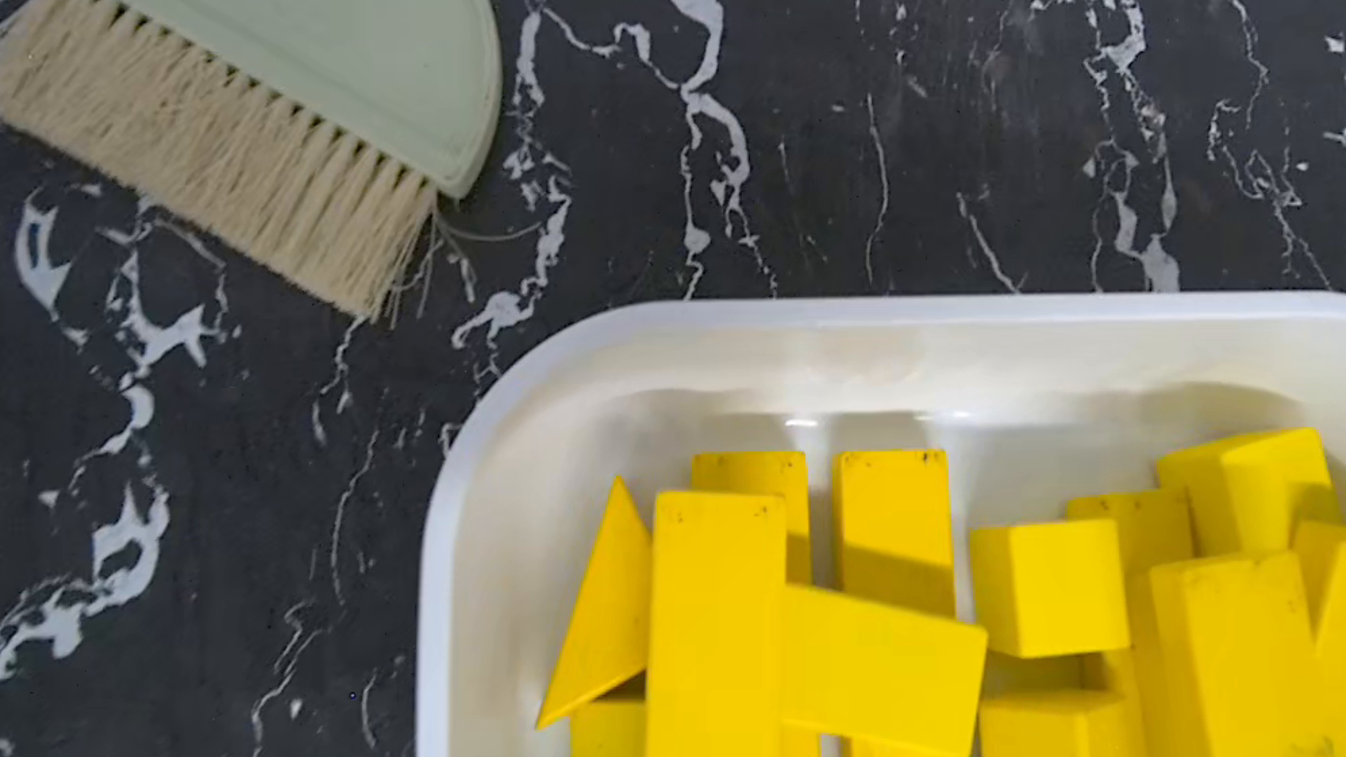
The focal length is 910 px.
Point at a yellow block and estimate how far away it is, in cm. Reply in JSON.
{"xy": [719, 540], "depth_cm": 20.0}
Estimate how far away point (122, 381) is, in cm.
23.1
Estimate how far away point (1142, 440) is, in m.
0.260
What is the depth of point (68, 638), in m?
0.221
